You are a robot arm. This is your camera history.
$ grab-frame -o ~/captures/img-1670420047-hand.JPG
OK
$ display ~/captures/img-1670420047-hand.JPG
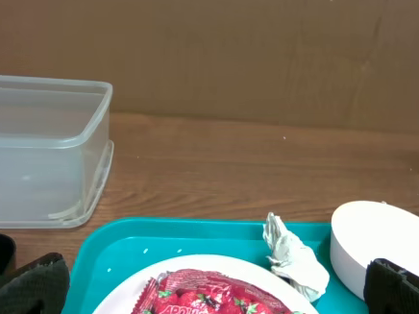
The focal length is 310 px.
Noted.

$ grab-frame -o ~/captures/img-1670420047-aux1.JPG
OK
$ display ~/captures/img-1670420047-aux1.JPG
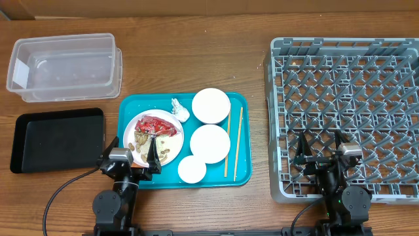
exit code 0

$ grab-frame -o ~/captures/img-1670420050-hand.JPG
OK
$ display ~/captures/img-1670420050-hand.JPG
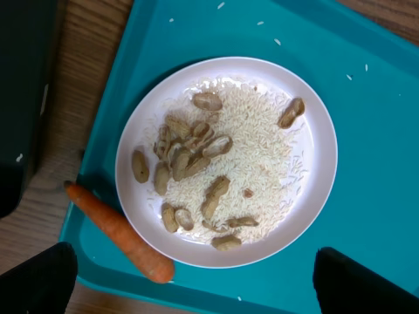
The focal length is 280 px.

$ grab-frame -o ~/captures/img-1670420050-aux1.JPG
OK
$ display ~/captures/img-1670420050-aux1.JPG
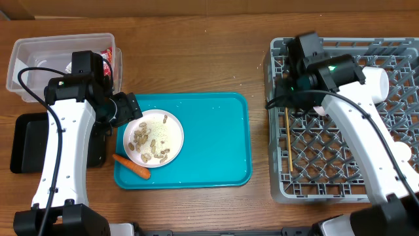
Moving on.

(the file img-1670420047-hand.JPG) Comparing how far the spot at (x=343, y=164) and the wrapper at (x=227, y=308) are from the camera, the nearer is the wrapper at (x=227, y=308).
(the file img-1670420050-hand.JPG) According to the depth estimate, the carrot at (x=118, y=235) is 228 millimetres from the camera.
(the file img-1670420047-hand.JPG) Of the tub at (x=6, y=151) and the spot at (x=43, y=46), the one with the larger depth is the spot at (x=43, y=46).
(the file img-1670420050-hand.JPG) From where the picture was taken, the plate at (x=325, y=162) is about 252 millimetres away.
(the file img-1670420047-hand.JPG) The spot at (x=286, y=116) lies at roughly 628 millimetres from the camera.
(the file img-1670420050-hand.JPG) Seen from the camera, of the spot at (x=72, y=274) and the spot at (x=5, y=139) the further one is the spot at (x=5, y=139).
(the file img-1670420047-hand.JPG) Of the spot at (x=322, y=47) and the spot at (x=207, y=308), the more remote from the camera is the spot at (x=322, y=47).
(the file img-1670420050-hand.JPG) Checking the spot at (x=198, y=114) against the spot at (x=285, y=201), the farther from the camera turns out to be the spot at (x=285, y=201).
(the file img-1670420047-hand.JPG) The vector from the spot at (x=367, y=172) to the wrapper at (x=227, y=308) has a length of 381 millimetres.
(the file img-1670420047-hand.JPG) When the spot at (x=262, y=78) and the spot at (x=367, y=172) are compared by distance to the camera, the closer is the spot at (x=367, y=172).
